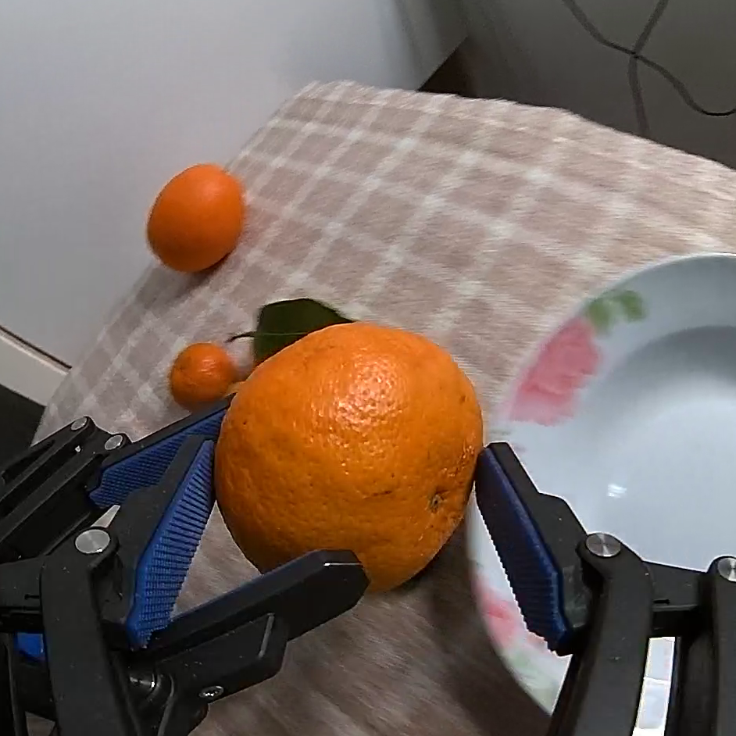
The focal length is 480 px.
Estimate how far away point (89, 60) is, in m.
0.293
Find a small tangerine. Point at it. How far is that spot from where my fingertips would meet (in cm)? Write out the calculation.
Where the fingertips would meet: at (346, 457), depth ≈ 12.9 cm
Small tangerine: at (203, 373), depth ≈ 24.7 cm
Ahead = object depth - fingertip depth = 24.7 - 12.9 = 11.8 cm
Right of the fingertips ≈ -7.4 cm
Down from the fingertips ≈ -1.0 cm
Straight-line distance = √(ahead² + right² + down²) = √(11.8² + (-7.4)² + (-1.0)²) = 14.0 cm
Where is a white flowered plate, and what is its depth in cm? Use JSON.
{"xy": [721, 439], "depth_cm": 13.7}
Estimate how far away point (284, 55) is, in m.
0.406
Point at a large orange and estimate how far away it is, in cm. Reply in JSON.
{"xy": [351, 451], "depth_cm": 9.2}
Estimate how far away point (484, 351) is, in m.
0.210
